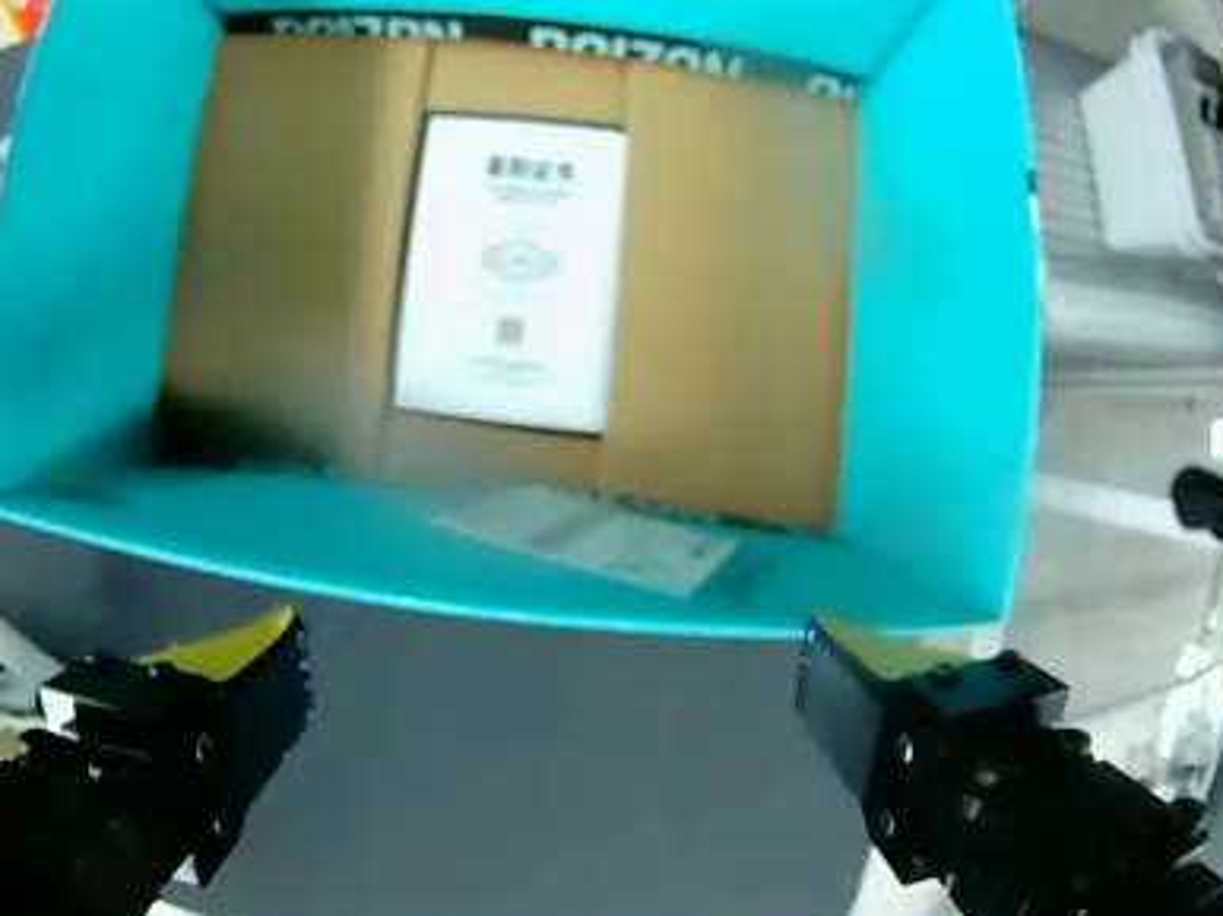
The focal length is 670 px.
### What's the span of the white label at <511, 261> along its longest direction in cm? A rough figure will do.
16

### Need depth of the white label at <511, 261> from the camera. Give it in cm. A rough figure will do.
34

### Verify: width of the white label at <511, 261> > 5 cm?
yes

